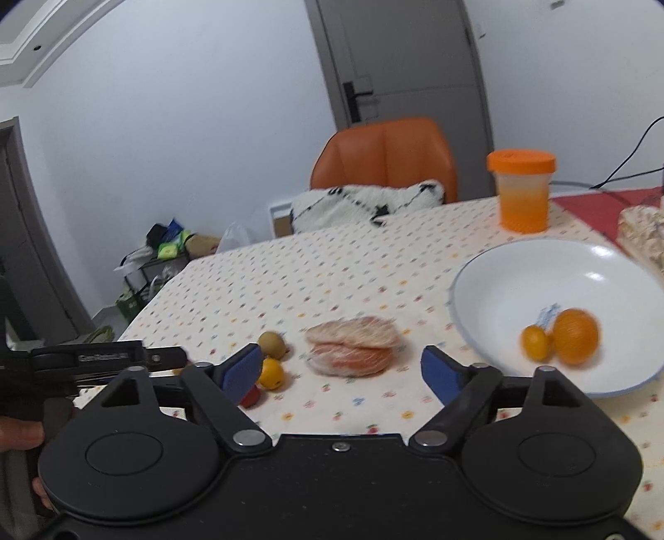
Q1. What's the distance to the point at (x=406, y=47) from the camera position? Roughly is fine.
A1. About 129 centimeters

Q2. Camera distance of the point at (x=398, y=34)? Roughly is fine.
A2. About 126 centimeters

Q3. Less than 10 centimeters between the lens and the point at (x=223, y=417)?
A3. Yep

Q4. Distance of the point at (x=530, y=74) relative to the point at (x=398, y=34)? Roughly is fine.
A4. About 74 centimeters

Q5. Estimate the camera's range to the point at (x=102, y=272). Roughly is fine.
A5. About 196 centimeters

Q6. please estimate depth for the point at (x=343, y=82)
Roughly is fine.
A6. About 140 centimeters

